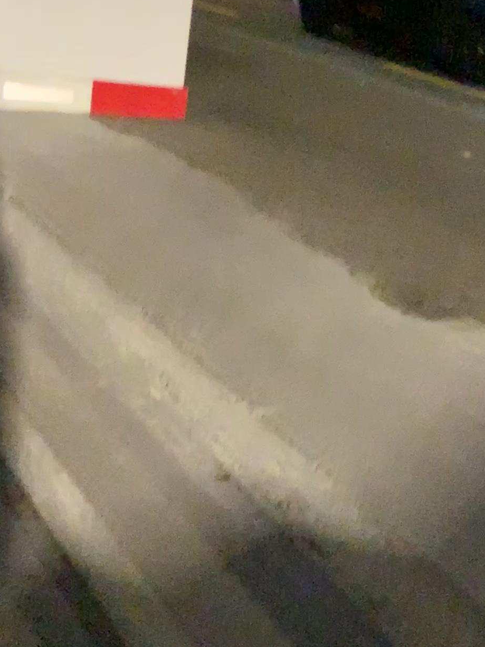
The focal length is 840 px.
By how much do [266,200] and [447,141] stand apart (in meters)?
1.94

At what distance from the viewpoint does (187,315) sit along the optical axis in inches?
75.7

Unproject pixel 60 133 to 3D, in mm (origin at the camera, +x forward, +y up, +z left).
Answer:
(3017, 676, 648)

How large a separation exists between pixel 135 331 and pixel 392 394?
604 millimetres

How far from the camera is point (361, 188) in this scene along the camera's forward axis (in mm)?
3166

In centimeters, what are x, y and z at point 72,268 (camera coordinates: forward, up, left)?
(220, 14, 44)

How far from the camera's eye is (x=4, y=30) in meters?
3.43

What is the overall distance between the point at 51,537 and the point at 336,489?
577mm

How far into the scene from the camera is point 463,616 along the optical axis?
1193 millimetres

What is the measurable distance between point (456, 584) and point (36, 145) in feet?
7.11

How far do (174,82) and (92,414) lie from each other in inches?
98.1

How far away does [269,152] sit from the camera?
3.40 meters

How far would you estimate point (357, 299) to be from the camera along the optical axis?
81.5 inches

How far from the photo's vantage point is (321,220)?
105 inches

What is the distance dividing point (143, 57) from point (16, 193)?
4.77ft

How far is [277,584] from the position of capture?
1.37 metres

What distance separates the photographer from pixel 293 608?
4.35ft

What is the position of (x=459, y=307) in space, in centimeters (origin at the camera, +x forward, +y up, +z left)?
(215, 4, -56)

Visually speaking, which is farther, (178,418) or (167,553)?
(178,418)
